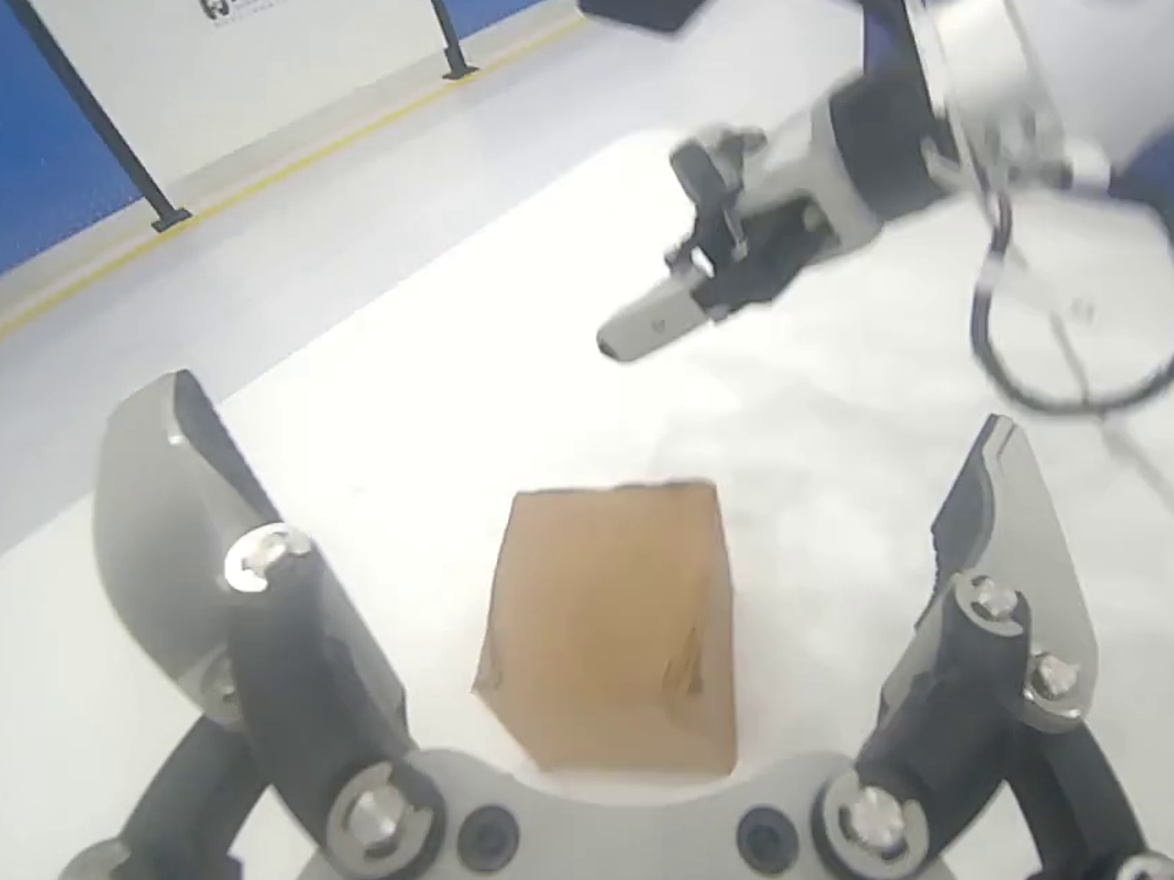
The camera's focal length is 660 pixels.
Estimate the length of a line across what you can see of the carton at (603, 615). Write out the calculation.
Physical size ≈ 10.8 cm
Edges: (601, 489), (606, 773)
Apparent size = √((606 − 601)² + (773 − 489)²) = 284 px
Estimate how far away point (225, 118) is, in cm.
254.6
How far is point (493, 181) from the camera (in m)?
2.193
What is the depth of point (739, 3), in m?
3.097
